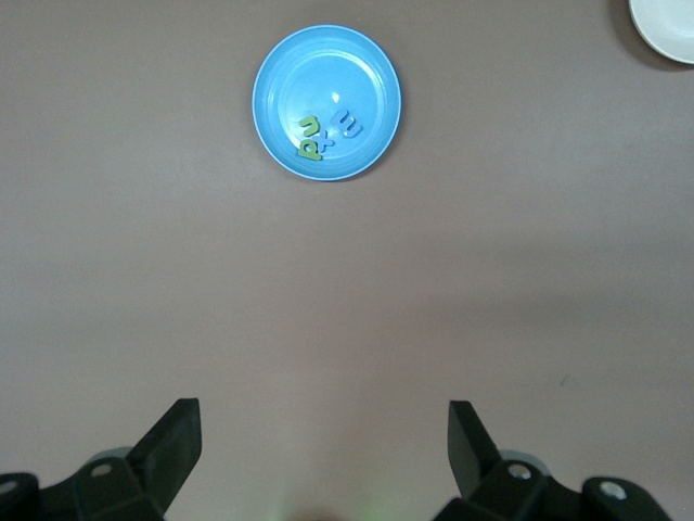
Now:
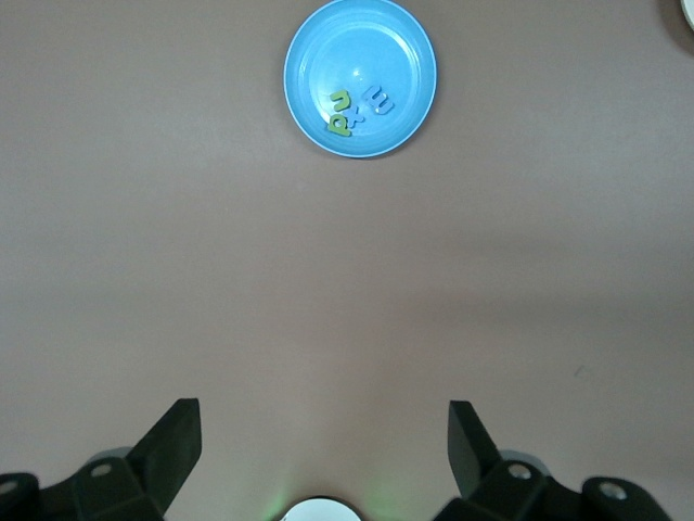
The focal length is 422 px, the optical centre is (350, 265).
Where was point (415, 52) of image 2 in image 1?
[379, 76]
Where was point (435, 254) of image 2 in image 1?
[412, 271]
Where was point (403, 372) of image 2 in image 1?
[389, 390]
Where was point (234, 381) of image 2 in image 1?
[221, 408]
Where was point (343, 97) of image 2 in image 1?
[311, 122]
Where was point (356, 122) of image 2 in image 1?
[326, 146]
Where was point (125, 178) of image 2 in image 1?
[104, 212]
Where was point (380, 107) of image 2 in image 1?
[348, 131]
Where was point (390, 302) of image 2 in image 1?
[372, 320]
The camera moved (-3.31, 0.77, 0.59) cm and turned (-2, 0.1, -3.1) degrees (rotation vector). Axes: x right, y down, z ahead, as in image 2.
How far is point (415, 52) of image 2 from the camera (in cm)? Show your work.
Match in image 1: (379, 76)
Lens distortion: small
Corrected for the turn = (379, 76) rotated by (2, -0.1, 3.1) degrees = (389, 60)
Disparity in x = 389 - 415 = -26 px
Pixels from centre = 389 - 350 = 39 px
Depth = (focal length * move right - pixels from centre * move ahead) / disparity = (422 * (-3.31) - 39 * 0.59) / (-26) = (-1396.82 - 23.01) / (-26) = -1419.83 / (-26) = 54.6 cm
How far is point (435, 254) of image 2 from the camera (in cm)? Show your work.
Match in image 1: (412, 271)
Lens distortion: small
Corrected for the turn = (412, 271) rotated by (2, -0.1, 3.1) degrees = (411, 260)
Disparity in x = 411 - 435 = -24 px
Pixels from centre = 411 - 350 = 61 px
Depth = (focal length * move right - pixels from centre * move ahead) / disparity = (422 * (-3.31) - 61 * 0.59) / (-24) = (-1396.82 - 35.99) / (-24) = -1432.81 / (-24) = 59.7 cm
